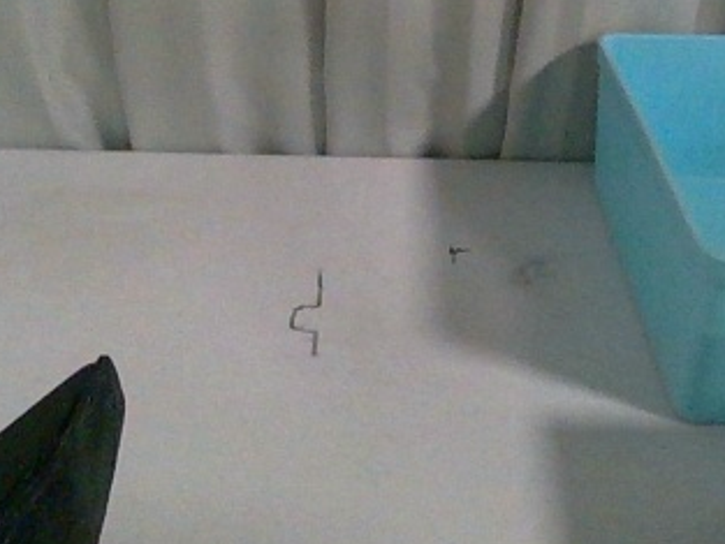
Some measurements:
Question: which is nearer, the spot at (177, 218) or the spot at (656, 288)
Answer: The spot at (656, 288)

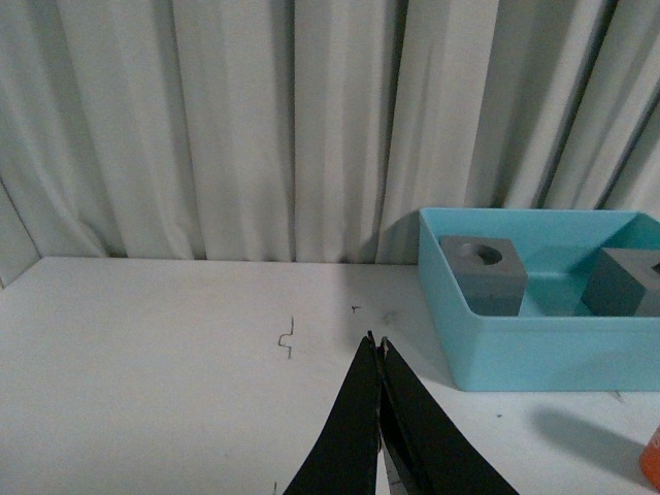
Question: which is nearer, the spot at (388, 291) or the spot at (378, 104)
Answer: The spot at (378, 104)

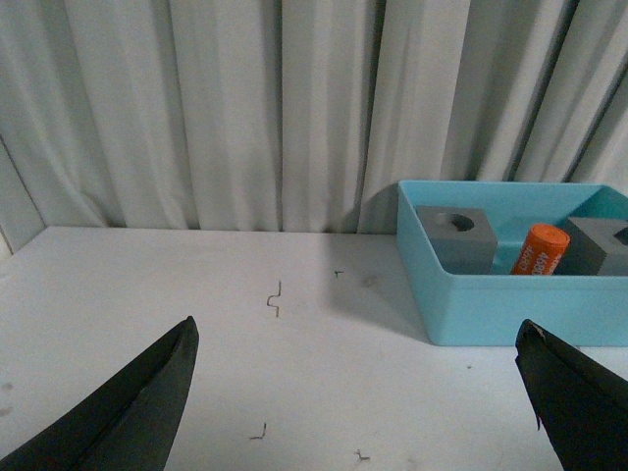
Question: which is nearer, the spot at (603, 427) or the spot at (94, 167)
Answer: The spot at (603, 427)

